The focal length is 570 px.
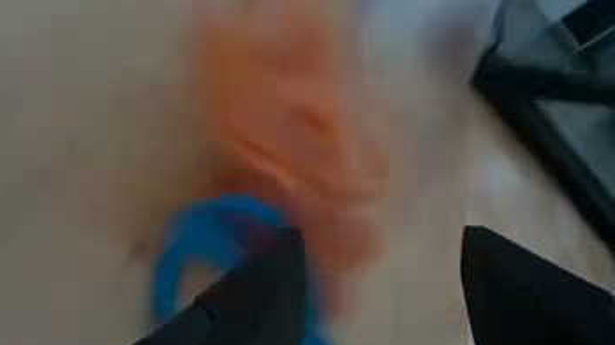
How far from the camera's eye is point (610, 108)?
472 millimetres

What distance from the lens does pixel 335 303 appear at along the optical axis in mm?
201

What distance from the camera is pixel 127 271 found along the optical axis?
14.8 cm

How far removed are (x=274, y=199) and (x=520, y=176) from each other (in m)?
0.30

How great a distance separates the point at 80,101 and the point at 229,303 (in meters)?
0.11

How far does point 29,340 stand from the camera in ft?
0.40

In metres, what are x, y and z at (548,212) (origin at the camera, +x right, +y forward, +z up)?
(0.195, 0.452, -0.032)

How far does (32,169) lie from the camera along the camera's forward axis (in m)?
0.14

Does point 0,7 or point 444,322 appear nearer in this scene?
point 0,7

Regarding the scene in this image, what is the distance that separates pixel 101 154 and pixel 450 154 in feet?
0.81

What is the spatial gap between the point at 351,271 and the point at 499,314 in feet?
0.43

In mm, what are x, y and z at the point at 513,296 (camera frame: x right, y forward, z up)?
(30, 81, -18)

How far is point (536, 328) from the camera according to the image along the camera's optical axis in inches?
2.95

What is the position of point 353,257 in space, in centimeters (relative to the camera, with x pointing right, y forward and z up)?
(1.8, 22.3, -3.3)

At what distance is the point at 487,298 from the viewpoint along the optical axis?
0.299ft

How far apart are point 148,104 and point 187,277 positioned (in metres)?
0.06

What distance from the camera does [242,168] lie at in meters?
0.20

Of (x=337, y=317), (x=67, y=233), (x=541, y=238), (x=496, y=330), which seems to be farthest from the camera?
(x=541, y=238)

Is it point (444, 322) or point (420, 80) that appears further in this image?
point (420, 80)

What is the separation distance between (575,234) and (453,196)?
207 millimetres

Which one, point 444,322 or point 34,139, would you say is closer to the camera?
point 34,139

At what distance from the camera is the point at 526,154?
0.49 m

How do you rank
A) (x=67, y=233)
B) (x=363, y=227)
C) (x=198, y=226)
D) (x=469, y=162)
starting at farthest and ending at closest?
(x=469, y=162), (x=363, y=227), (x=198, y=226), (x=67, y=233)
